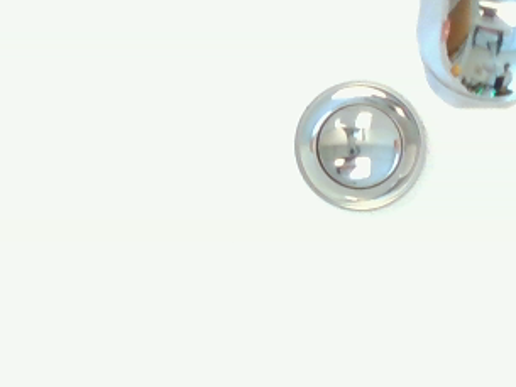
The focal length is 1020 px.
The breadth of the drain is about 6.0 centimeters.
